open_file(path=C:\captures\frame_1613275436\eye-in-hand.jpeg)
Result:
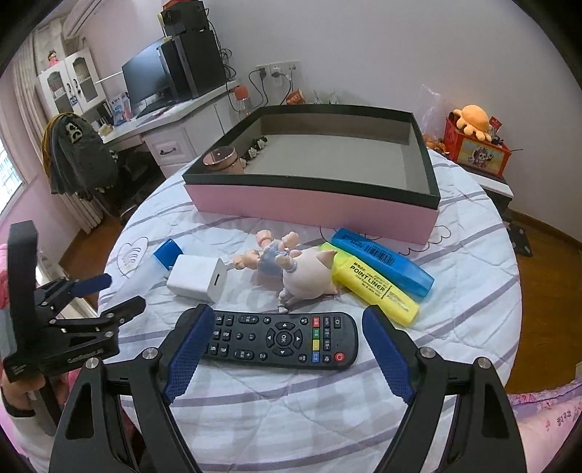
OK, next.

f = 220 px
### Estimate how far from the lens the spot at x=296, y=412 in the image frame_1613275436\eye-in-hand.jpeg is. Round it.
13 centimeters.

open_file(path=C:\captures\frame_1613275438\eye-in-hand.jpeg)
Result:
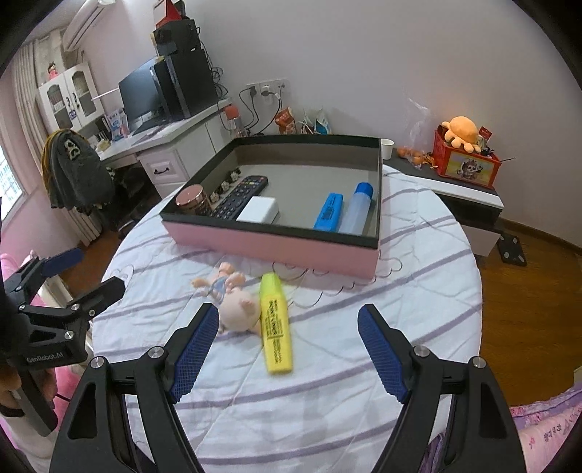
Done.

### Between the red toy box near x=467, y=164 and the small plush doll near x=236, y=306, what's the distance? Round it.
108 centimeters.

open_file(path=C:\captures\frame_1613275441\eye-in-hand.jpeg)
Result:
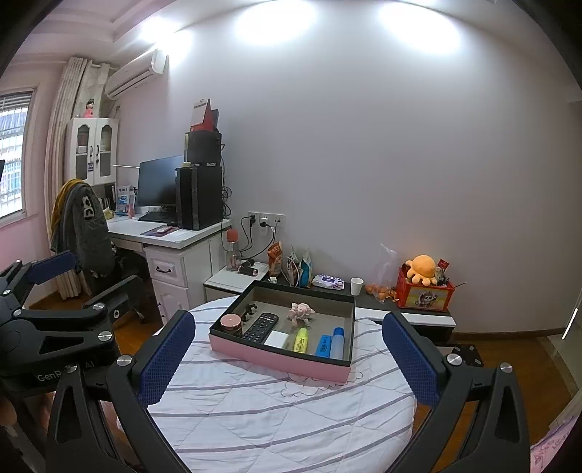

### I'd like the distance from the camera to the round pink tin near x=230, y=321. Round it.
44 centimeters.

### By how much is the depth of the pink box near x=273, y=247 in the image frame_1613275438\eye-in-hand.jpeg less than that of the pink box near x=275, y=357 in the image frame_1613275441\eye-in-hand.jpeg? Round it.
14 centimeters.

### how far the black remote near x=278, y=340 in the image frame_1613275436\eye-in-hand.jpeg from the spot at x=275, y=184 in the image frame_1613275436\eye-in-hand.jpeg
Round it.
14 centimeters.

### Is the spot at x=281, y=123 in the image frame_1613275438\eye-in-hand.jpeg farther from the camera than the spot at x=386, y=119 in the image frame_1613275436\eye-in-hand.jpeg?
Yes.

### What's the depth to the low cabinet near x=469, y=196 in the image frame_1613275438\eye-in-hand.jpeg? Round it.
71 centimeters.

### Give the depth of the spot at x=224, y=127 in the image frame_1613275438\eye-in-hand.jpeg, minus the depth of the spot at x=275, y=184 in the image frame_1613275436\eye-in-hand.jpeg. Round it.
89 centimeters.

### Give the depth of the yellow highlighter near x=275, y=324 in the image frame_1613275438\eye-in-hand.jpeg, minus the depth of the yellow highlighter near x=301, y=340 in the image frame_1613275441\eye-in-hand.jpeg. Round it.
-25 centimeters.

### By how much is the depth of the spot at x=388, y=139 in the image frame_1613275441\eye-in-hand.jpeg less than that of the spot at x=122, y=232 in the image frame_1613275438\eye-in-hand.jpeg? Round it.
38 centimeters.

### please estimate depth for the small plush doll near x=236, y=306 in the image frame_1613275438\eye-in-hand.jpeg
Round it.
19 centimeters.

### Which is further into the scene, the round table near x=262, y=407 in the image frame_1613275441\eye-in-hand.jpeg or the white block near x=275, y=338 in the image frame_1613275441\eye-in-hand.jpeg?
The white block.

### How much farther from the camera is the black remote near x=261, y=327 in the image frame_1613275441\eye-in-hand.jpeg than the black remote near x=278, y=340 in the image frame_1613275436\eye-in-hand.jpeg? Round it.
33 centimeters.

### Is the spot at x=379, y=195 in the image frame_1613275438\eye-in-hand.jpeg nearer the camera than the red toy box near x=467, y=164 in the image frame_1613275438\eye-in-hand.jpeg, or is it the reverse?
The spot at x=379, y=195 in the image frame_1613275438\eye-in-hand.jpeg.

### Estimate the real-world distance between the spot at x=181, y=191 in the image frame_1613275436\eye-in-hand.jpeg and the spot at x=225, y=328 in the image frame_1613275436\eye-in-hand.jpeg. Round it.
25 centimeters.

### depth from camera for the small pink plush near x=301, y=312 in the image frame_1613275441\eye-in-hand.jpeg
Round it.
49 centimeters.

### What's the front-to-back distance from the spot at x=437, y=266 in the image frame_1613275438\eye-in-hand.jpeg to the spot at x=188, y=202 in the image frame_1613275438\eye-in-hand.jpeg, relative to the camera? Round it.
7 centimeters.

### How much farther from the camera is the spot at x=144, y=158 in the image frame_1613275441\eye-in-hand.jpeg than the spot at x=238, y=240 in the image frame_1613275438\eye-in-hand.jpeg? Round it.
133 centimeters.

